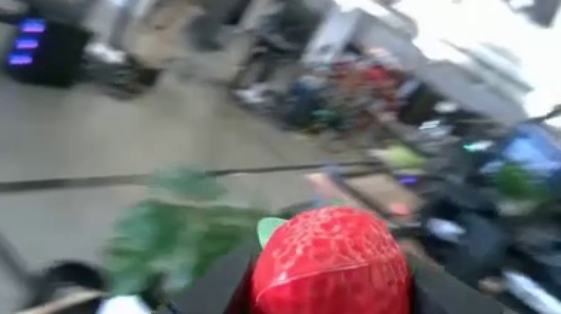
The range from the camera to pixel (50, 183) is 8 feet.
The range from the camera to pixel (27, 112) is 10 feet.
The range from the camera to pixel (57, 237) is 7 feet.
